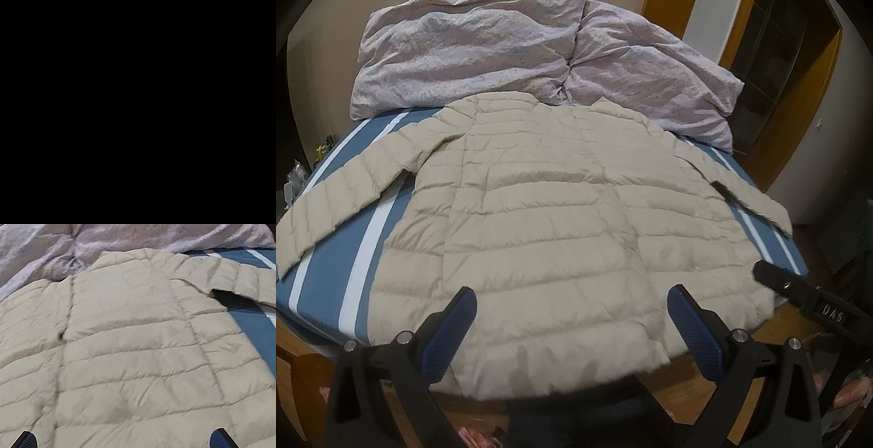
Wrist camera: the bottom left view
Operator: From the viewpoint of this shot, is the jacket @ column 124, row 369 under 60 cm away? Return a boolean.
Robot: true
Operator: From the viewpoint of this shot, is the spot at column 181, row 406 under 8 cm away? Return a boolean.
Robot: false
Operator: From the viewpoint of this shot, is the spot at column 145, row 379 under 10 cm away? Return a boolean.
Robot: false
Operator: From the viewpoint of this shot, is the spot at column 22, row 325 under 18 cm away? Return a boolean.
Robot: false
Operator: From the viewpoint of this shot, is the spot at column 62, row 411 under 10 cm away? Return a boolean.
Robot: false
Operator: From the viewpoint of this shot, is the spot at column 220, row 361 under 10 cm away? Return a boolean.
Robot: false
